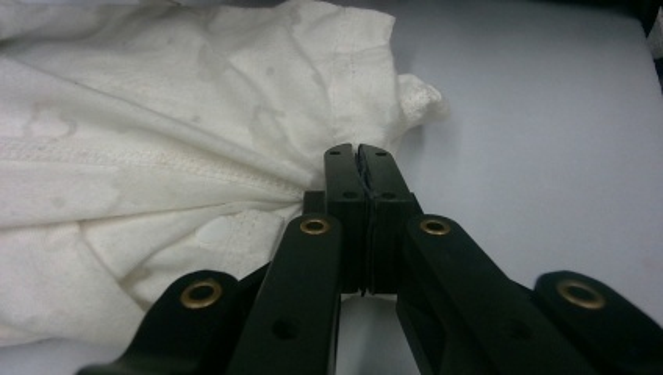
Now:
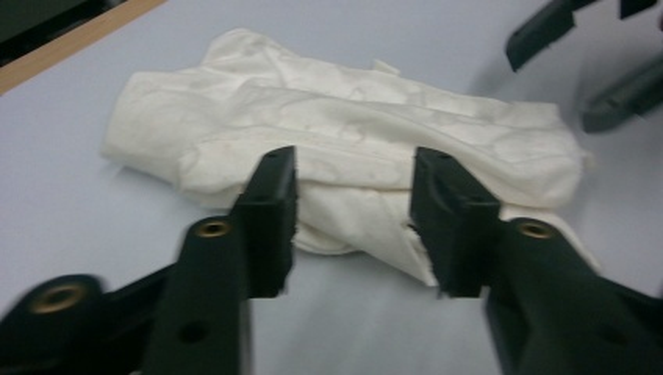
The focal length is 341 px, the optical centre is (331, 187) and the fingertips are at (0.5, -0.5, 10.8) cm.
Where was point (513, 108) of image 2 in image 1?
[338, 14]
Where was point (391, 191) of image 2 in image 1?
[108, 220]
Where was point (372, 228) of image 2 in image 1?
[65, 299]
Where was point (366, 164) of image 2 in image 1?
[51, 182]
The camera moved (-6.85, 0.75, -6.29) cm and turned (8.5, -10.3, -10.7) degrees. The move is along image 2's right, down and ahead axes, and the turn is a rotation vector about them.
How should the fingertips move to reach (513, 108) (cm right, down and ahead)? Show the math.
Same point in image 1: (338, 14)
Lens distortion: small
Corrected for the turn = (338, 14) rotated by (-8.5, 10.3, 10.7) degrees = (424, 79)
Shift in x = 424 − 513 = -89 px
Pixels from centre = 424 − 331 = 93 px
Depth = (focal length × move right − pixels from centre × move ahead) ÷ shift = (341 × (-6.85) − 93 × (-6.29)) ÷ (-89) = (-2335.85 − (-584.97)) ÷ (-89) = -1750.88 ÷ (-89) = 19.7 cm
Right of the camera = (x − centre x) × depth ÷ focal length = (513 − 331) × 19.7 ÷ 341 = 10.5 cm
Down from the camera = (y − centre y) × depth ÷ focal length = (108 − 187) × 19.7 ÷ 341 = -4.6 cm
Offset = (right, down, depth) − fingertips = (10.5, -4.6, 19.7) − (0.5, -0.5, 10.8) = (10.0, -4.1, 8.9) cm
Between the fingers? no
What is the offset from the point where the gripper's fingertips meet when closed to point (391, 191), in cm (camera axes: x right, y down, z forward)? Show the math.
Same point in image 1: (108, 220)
Lens distortion: small
Corrected for the turn = (108, 220) rotated by (-8.5, 10.3, 10.7) degrees = (178, 233)
Shift in x = 178 − 391 = -213 px
Pixels from centre = 178 − 331 = -153 px
Depth = (focal length × move right − pixels from centre × move ahead) ÷ shift = (341 × (-6.85) − (-153) × (-6.29)) ÷ (-213) = (-2335.85 − 962.37) ÷ (-213) = -3298.22 ÷ (-213) = 15.5 cm
Right of the camera = (x − centre x) × depth ÷ focal length = (391 − 331) × 15.5 ÷ 341 = 2.7 cm
Down from the camera = (y − centre y) × depth ÷ focal length = (191 − 187) × 15.5 ÷ 341 = 0.2 cm
Offset = (right, down, depth) − fingertips = (2.7, 0.2, 15.5) − (0.5, -0.5, 10.8) = (2.2, 0.7, 4.7) cm
Between the fingers? no
